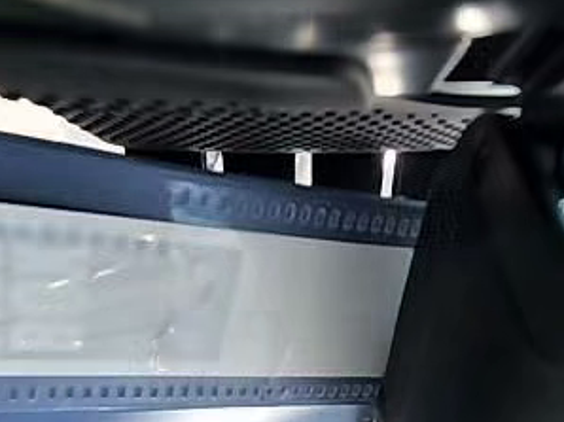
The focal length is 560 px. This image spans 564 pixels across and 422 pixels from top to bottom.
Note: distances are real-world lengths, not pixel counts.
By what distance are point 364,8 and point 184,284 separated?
43 millimetres

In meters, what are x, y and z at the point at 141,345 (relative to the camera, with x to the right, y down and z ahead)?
(-0.021, 0.019, 0.081)

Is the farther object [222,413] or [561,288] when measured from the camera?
[222,413]

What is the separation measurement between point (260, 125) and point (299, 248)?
0.054 feet

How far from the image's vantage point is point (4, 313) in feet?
0.250

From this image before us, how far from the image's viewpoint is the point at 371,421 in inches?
3.33

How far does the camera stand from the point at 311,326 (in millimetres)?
82

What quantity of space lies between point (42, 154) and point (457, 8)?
4.7 centimetres

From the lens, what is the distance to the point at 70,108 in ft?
0.228

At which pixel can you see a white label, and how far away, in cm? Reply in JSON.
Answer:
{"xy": [53, 290], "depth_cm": 7.6}

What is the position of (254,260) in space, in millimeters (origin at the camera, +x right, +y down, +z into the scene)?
(-4, 7, 76)

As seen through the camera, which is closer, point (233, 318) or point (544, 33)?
point (544, 33)

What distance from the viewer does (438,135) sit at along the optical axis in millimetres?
77

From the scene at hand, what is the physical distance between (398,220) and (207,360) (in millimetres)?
35

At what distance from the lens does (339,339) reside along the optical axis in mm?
84

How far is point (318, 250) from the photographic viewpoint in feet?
0.249

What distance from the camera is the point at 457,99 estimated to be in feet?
0.219

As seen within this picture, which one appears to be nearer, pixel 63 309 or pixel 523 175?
pixel 523 175
